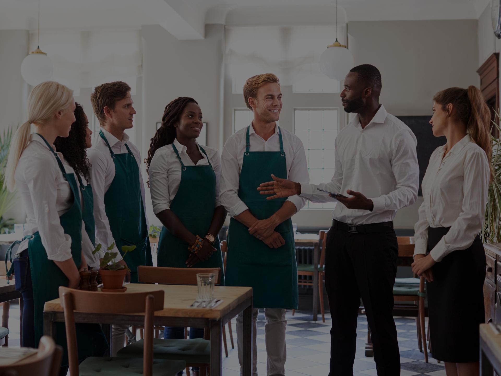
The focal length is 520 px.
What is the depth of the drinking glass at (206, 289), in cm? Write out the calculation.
Edge pixels: (205, 272), (205, 302)
Real size: about 11.4 cm
Apparent size = 302 - 272 = 30 px
Distance = focal length * real size / apparent size = 520 * 11.4 / 30 = 197.6 cm
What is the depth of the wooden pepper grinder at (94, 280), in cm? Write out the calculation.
Edge pixels: (95, 270), (93, 290)
Real size: about 8.5 cm
Apparent size = sqrt((95 - 93)^2 + (290 - 270)^2) = 20 px
Distance = focal length * real size / apparent size = 520 * 8.5 / 20 = 221.0 cm
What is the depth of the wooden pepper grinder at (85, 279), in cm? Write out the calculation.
Edge pixels: (84, 270), (84, 290)
Real size: about 8.5 cm
Apparent size = 290 - 270 = 20 px
Distance = focal length * real size / apparent size = 520 * 8.5 / 20 = 221.0 cm
